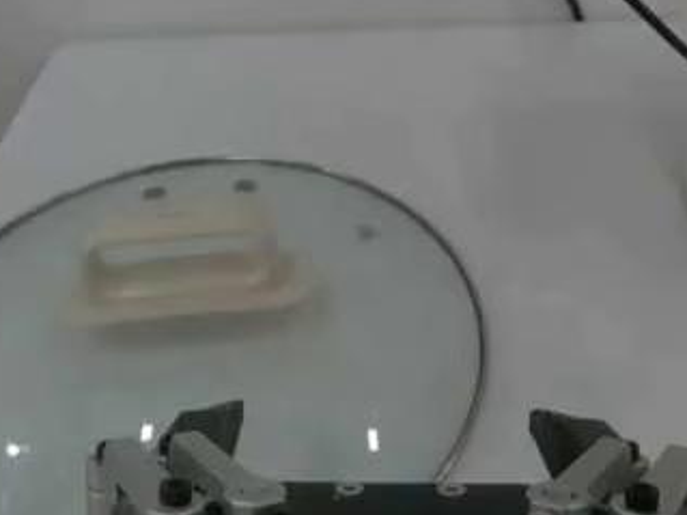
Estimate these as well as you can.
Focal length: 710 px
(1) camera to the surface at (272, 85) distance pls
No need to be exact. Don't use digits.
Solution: fifty-four centimetres
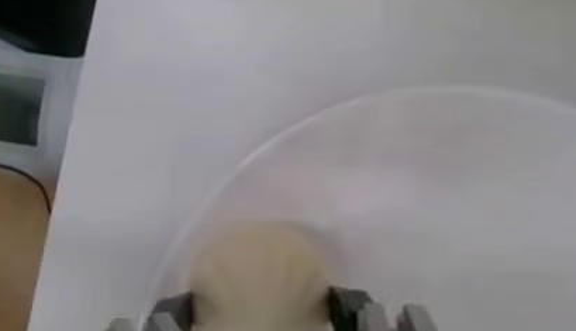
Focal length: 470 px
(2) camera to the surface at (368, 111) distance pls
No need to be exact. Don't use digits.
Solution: twenty-four centimetres
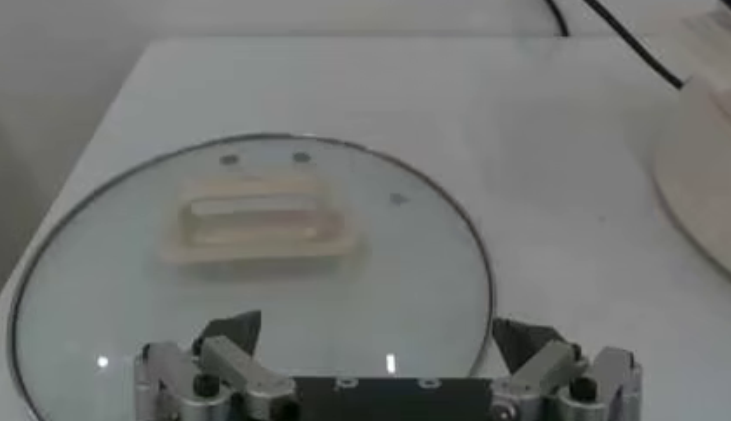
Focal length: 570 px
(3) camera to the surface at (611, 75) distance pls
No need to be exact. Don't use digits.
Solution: fifty-seven centimetres
